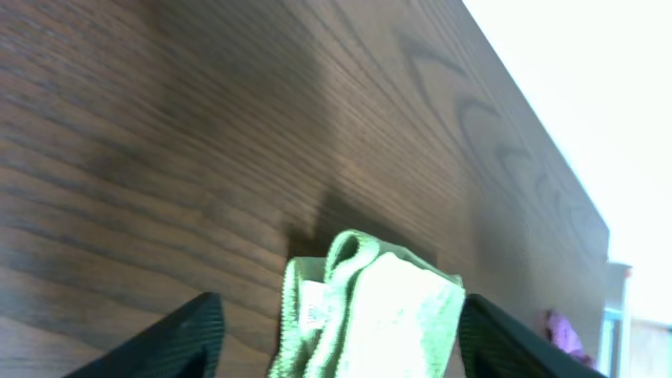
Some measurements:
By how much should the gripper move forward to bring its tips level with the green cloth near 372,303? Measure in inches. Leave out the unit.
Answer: 3.2
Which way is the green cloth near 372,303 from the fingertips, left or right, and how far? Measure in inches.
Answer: 0.8 right
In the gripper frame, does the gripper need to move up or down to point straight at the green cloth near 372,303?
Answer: down
